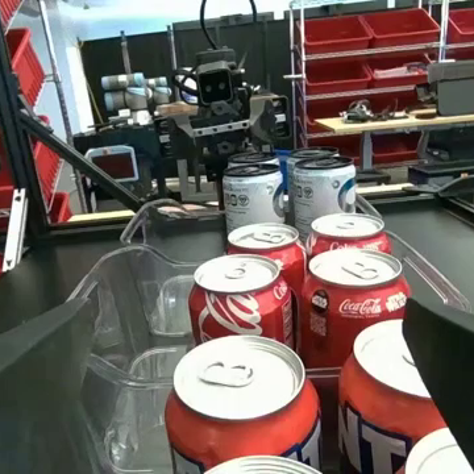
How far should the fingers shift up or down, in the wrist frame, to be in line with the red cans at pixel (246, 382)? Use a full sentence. The vertical component of the red cans at pixel (246, 382)'s offset from the gripper axis, in the wrist image, is 57 millimeters down.
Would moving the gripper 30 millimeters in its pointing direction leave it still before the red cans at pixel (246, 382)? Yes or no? Yes.
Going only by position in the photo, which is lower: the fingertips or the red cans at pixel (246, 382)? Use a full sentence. The red cans at pixel (246, 382) is lower in the photo.
